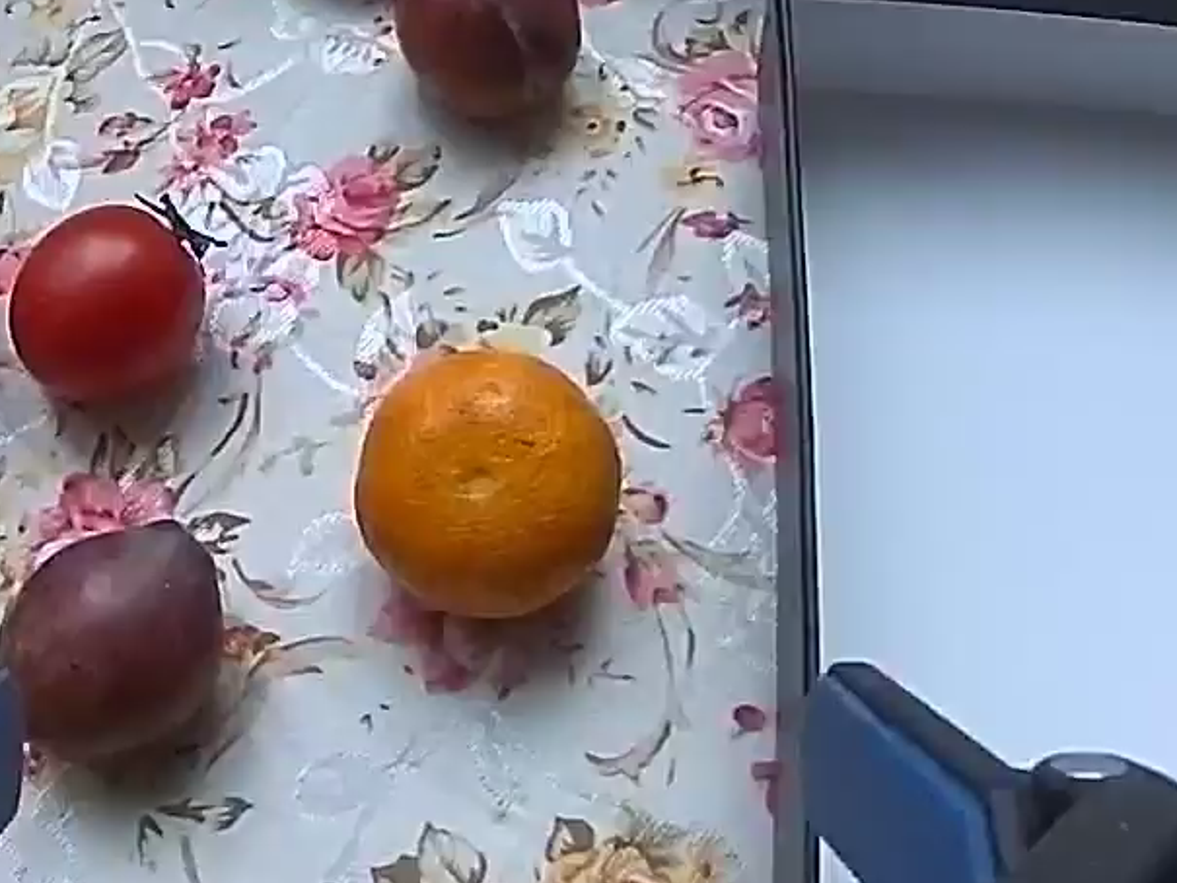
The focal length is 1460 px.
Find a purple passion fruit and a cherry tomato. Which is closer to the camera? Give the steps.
Purple passion fruit: at (115, 640), depth ~ 21.7 cm
Cherry tomato: at (104, 302), depth ~ 24.7 cm
Depths: 21.7 < 24.7
Closer: purple passion fruit
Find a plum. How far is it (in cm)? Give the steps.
Pixel: (489, 18)
Edges: (395, 28), (580, 28)
Size in pixels = 580 - 395 = 185 px
Actual size ~ 3.5 cm
Depth = focal length * actual size / size in pixels = 1460 * 3.5 / 185 = 27.6 cm
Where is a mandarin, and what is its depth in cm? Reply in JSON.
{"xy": [489, 481], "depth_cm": 22.1}
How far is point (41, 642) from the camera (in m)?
0.218
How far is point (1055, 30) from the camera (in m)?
0.256
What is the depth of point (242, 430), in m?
0.262
